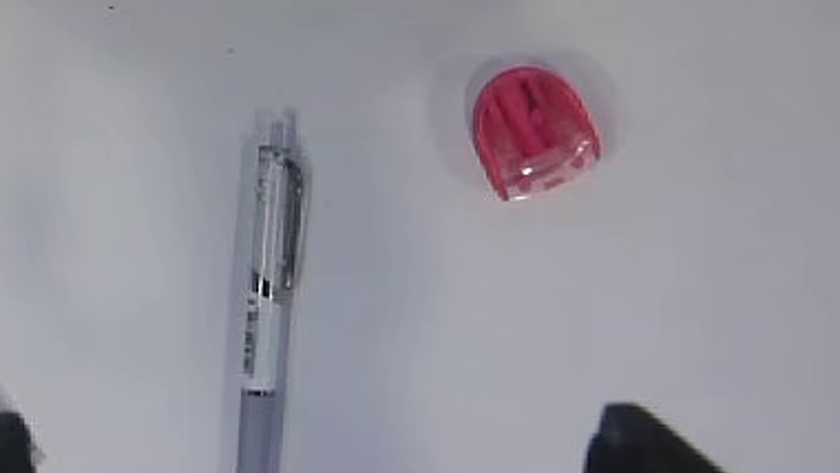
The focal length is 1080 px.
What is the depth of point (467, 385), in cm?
36.8
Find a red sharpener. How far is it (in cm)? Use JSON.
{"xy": [536, 133], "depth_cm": 35.2}
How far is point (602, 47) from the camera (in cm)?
36.2
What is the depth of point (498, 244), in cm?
36.7
